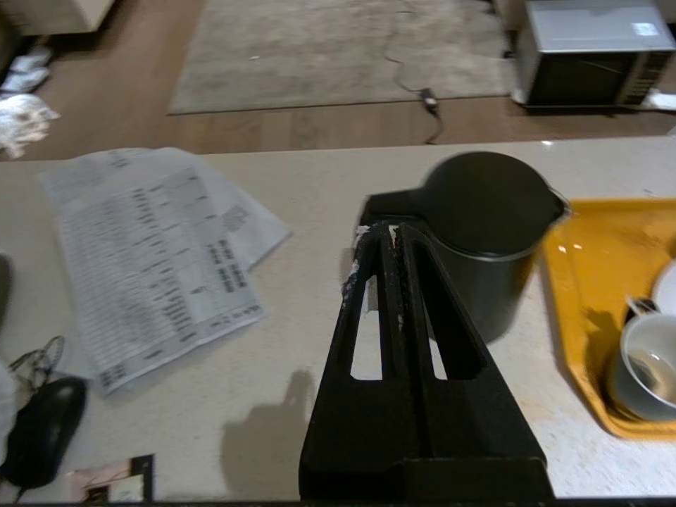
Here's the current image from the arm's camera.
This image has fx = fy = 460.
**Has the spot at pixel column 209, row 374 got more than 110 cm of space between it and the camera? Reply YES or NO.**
NO

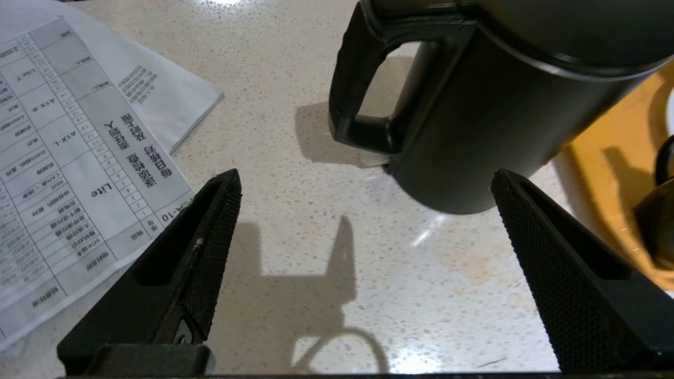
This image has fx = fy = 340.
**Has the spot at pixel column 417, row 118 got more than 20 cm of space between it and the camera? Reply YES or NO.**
YES

